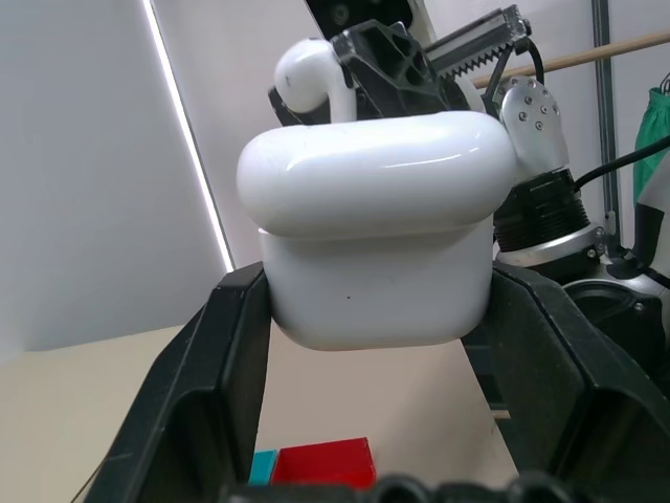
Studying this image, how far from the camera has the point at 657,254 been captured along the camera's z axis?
0.774 feet

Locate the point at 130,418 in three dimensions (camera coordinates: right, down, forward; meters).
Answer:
(-0.030, 0.025, 0.060)

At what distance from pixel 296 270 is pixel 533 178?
223mm

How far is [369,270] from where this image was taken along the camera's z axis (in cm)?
8.5

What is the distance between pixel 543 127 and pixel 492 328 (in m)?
0.213

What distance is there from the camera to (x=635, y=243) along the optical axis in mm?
252

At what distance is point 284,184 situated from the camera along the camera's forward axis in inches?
2.83

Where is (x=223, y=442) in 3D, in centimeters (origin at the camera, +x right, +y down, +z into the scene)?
(-1.8, 3.1, 6.6)

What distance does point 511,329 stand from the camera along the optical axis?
0.266ft

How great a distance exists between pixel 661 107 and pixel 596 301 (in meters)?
0.852

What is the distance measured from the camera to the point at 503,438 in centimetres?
32.3

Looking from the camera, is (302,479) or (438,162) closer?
(438,162)

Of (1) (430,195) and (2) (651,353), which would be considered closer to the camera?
(1) (430,195)

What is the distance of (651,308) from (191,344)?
0.261 meters

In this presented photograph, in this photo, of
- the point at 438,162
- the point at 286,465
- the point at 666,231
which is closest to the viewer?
the point at 438,162

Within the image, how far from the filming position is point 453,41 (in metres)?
0.150

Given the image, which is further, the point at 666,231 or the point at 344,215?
the point at 666,231

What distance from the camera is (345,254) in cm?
8.4

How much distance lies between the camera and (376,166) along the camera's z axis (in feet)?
0.232

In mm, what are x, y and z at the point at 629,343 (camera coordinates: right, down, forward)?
(170, 52, 234)

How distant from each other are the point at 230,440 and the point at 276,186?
4.3 cm

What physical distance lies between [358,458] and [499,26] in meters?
0.301

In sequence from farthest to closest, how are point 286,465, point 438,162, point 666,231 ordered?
point 286,465
point 666,231
point 438,162
